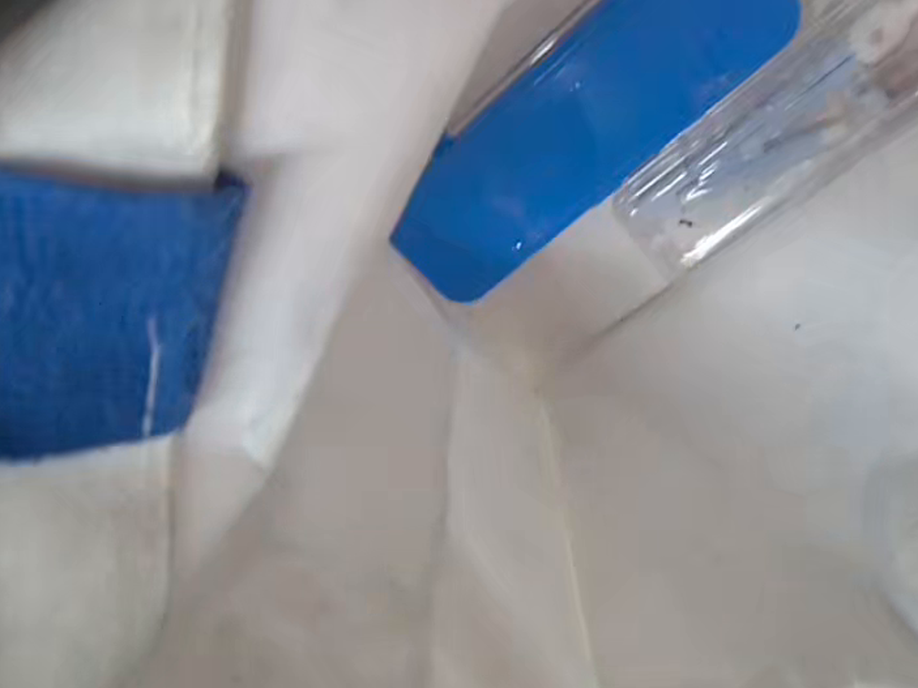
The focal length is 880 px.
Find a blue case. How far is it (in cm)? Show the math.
Position in the image: (694, 20)
Edges: (549, 57), (640, 166)
Apparent size = √((640 - 549)² + (166 - 57)²) = 142 px
Physical size ≈ 4.8 cm
Depth = focal length · physical size / apparent size = 880 · 4.8 / 142 = 29.7 cm
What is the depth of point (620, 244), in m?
0.34
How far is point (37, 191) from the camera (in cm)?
10.0
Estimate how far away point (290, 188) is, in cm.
11.7
